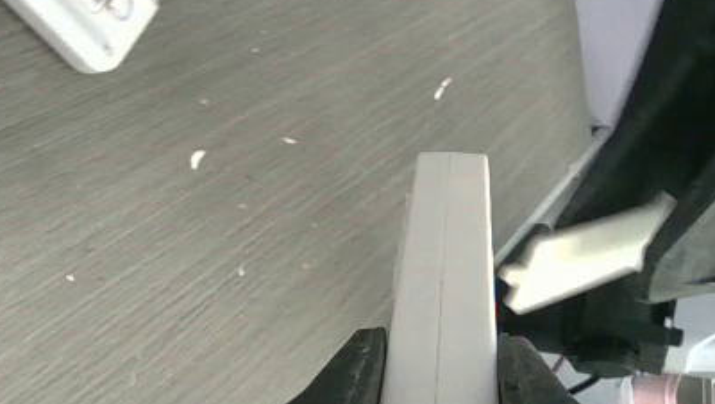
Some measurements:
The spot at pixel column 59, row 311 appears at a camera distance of 0.32 meters.
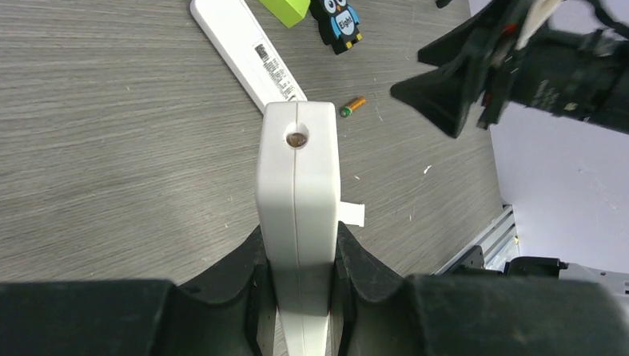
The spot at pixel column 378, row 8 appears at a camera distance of 0.47 meters.
